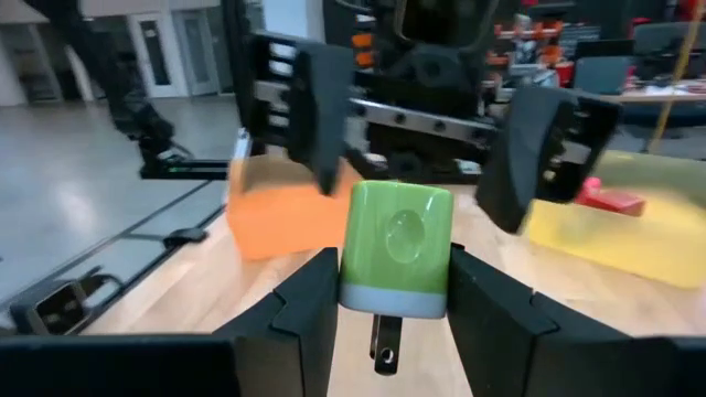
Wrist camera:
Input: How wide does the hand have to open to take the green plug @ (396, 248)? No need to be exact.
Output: The green plug @ (396, 248): about 3 cm.
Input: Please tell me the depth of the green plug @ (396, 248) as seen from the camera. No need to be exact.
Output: The camera is 9 cm from the green plug @ (396, 248).
